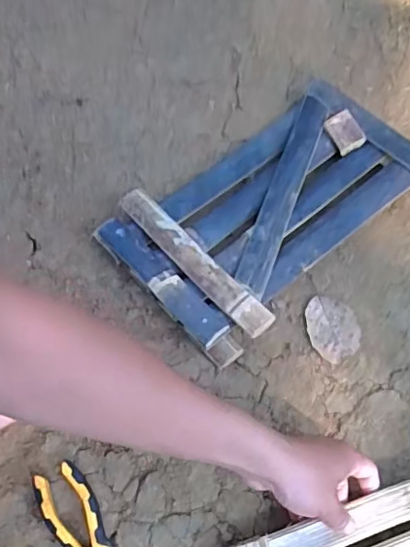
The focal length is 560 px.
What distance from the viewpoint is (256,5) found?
2.898ft

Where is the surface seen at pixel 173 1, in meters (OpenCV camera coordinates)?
(-0.047, -0.372, 0.922)

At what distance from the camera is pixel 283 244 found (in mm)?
637

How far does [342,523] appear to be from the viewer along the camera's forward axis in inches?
18.08

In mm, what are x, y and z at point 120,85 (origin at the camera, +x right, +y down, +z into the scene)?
(-113, -233, 818)

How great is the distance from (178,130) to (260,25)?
0.681 ft

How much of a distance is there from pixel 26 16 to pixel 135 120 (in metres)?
0.29

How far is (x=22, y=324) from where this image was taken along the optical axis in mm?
306

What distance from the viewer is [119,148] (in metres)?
0.76

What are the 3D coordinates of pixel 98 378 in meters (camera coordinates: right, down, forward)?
(-0.064, 0.066, 0.328)

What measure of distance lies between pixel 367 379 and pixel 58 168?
0.46 meters

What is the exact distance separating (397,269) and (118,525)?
422 millimetres

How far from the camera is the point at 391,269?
2.166 feet

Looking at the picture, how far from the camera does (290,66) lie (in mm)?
827

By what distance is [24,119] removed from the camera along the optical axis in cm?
78.9

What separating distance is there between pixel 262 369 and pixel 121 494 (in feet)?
0.65

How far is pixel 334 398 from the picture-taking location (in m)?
0.57

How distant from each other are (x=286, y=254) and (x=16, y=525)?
1.310 ft
